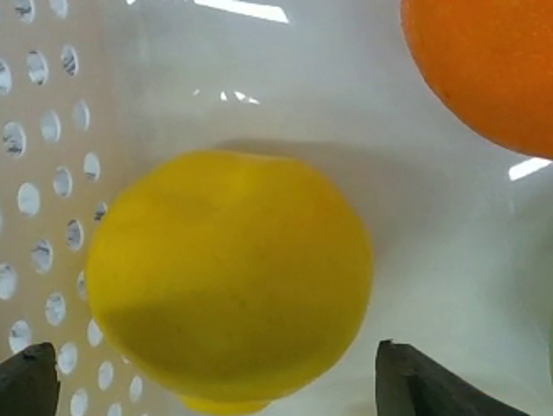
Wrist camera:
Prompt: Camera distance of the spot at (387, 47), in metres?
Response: about 0.183 m

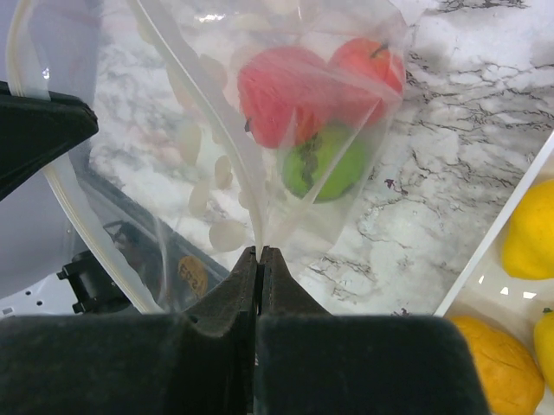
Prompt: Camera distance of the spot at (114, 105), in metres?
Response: about 0.554 m

